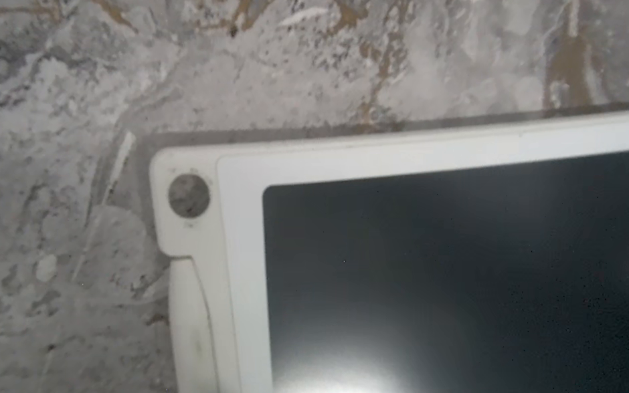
> Can you tell how far the spot at <386, 162> is from the camera?
9.4 centimetres.
> What distance is the spot at <72, 11> from the camera at?
7.4 centimetres.
> Is it more than 7 centimetres from the camera to the spot at <519, 142>? (yes/no)
Yes.
> Find the real distance, not the image one, between the spot at <72, 11> and the spot at <622, 293>.
12.8 centimetres.
> What's the camera depth reading for the spot at <113, 174>?
7.6 centimetres.
> distance from camera to the spot at <622, 293>?
11.5 centimetres.
> Taking depth into account, what's the distance between the spot at <514, 353> and the spot at <386, 162>?
5.1 centimetres.
